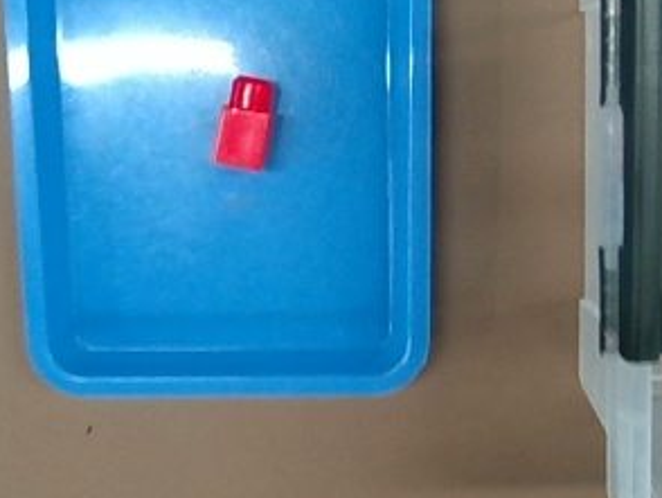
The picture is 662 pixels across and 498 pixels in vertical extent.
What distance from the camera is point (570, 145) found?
1.893 ft

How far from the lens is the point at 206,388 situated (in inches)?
22.86

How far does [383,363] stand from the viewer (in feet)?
1.898

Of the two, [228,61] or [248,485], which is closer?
[228,61]

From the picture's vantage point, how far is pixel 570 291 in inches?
23.32

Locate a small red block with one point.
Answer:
[248, 125]

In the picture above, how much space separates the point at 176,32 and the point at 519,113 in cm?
22.9

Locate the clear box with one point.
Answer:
(640, 451)

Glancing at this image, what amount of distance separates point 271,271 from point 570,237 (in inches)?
8.00

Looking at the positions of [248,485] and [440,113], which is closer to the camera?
[440,113]

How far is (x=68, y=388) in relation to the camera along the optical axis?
22.84 inches

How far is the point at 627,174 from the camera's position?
404 millimetres

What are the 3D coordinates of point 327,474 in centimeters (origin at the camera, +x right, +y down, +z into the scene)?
(-0.2, 15.9, 61.4)

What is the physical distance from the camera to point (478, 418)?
0.607 metres

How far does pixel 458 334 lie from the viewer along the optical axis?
59.8 cm

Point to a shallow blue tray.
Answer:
[46,156]

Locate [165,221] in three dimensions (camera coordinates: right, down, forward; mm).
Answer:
(-110, -18, 587)

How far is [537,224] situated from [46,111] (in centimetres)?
33.1

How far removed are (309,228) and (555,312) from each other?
177 millimetres
